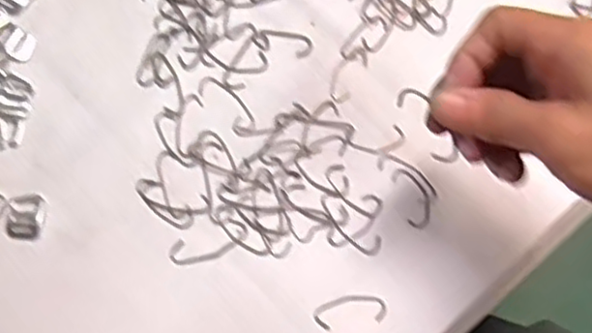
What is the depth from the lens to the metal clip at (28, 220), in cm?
36.8
